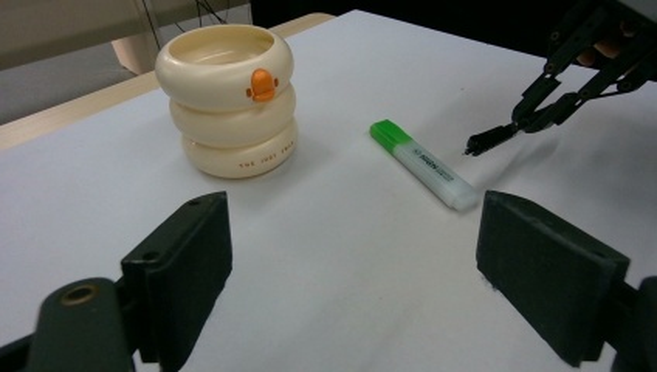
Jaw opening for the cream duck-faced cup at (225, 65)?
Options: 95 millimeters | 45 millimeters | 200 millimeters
95 millimeters
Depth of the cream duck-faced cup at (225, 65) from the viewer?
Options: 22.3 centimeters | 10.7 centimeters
22.3 centimeters
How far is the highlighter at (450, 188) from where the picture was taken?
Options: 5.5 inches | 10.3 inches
10.3 inches
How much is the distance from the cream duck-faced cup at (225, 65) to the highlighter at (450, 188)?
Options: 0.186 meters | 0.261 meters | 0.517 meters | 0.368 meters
0.186 meters
